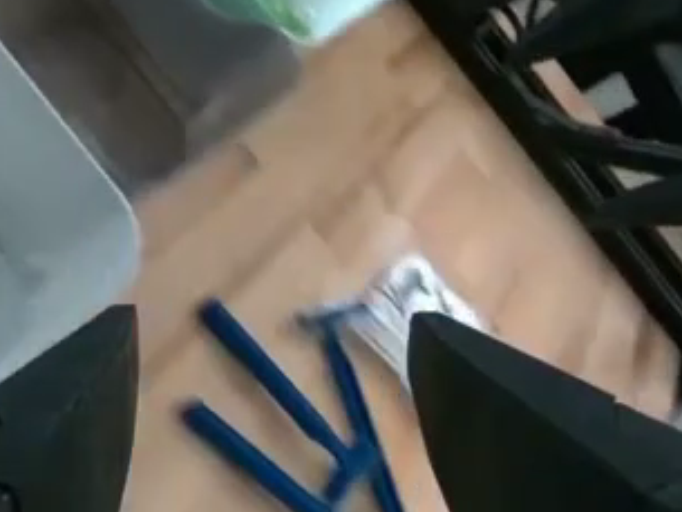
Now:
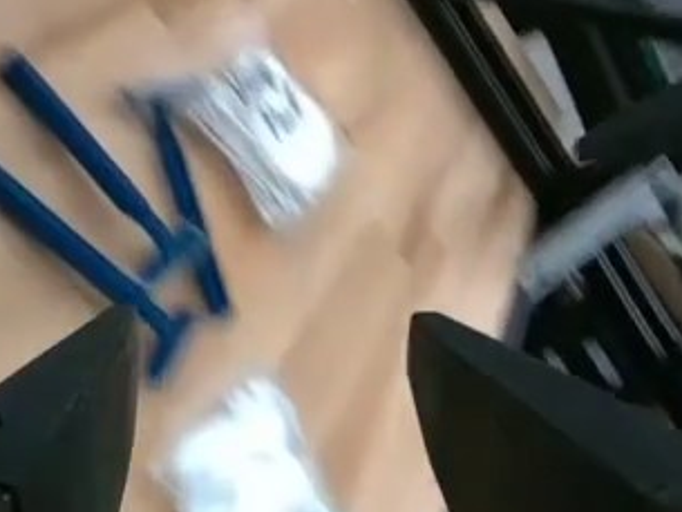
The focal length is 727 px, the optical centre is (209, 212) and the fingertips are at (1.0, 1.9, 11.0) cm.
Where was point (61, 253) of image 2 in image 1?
[260, 480]
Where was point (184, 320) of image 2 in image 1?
out of view
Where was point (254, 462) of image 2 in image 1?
out of view
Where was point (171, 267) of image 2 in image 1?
[350, 482]
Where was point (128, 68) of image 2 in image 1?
[300, 292]
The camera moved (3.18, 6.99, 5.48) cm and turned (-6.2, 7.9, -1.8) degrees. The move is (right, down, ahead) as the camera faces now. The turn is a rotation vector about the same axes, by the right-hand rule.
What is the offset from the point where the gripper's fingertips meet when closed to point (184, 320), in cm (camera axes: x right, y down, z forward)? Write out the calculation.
Match in image 1: out of view, so can't triangulate
Depth: about 30.7 cm
Right of the camera = (x - centre x) * depth / focal length = (184 - 209) * 30.7 / 727 = -1.1 cm
Down from the camera = (y - centre y) * depth / focal length = (320 - 212) * 30.7 / 727 = 4.6 cm
From the fingertips = (right, down, depth) - fingertips = (-1.1, 4.6, 30.7) - (1.0, 1.9, 11.0) = (-2.1, 2.7, 19.7) cm
Would closing now pinch that exact spot? no
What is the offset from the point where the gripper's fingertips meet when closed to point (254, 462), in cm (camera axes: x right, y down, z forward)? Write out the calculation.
Match in image 1: out of view, so can't triangulate
Depth: about 29.0 cm
Right of the camera = (x - centre x) * depth / focal length = (254 - 209) * 29.0 / 727 = 1.8 cm
Down from the camera = (y - centre y) * depth / focal length = (462 - 212) * 29.0 / 727 = 10.0 cm
From the fingertips = (right, down, depth) - fingertips = (1.8, 10.0, 29.0) - (1.0, 1.9, 11.0) = (0.8, 8.1, 18.0) cm
Would closing now pinch that exact spot? no
